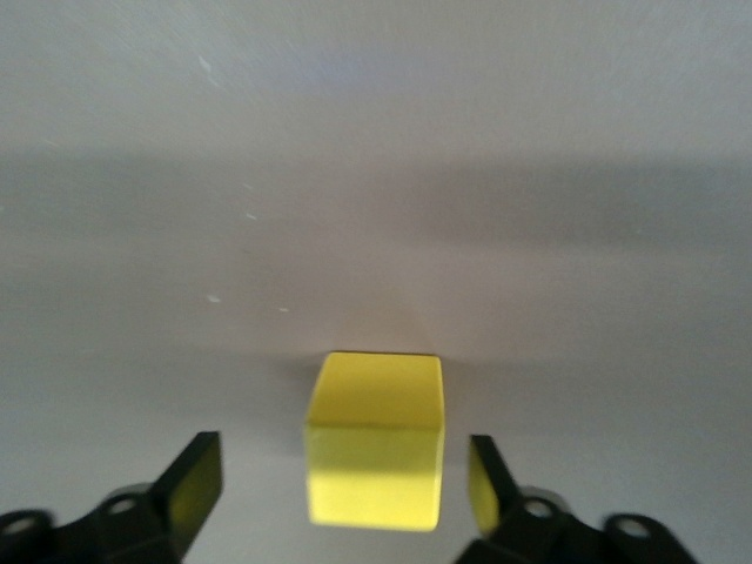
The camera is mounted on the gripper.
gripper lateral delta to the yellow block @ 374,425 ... Right 0.9cm
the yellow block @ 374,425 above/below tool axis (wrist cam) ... Up 1.3cm
